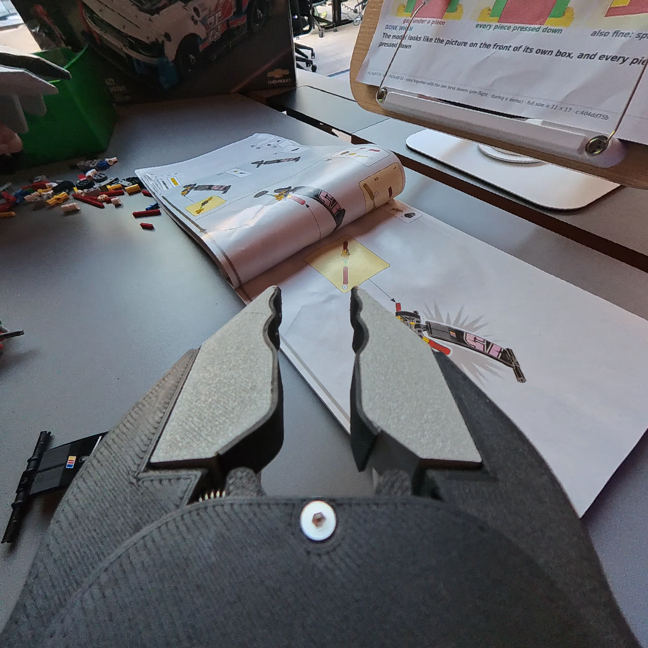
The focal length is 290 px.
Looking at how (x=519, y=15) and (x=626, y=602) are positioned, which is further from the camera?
(x=519, y=15)

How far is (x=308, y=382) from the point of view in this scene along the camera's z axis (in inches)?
7.39

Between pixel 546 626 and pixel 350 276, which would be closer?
pixel 546 626

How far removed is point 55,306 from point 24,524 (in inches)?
6.80

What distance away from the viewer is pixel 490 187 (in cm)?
31.4

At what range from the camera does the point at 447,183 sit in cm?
34.0

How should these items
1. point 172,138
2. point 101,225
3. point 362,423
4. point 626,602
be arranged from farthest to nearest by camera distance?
1. point 172,138
2. point 101,225
3. point 626,602
4. point 362,423

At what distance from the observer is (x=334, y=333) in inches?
8.24

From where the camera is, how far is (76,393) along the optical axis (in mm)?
199

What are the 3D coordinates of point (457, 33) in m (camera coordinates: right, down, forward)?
(0.115, -0.252, 0.254)

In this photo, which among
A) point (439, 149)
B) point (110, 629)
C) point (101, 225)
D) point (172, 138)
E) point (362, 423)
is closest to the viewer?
point (110, 629)

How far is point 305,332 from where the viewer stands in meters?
0.212

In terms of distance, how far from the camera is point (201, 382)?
8.1cm

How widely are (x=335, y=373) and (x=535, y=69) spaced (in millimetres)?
274

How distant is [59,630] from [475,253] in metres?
0.281

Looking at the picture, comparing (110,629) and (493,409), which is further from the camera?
(493,409)

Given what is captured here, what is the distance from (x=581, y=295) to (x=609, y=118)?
0.120 metres

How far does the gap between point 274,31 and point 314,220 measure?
531mm

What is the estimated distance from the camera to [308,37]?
411.9 centimetres

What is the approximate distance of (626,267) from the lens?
0.764 ft

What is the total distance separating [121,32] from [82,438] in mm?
721

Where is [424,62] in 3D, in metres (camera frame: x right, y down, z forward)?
(0.093, -0.244, 0.274)

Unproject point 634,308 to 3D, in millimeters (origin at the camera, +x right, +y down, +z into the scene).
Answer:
(215, -11, 209)
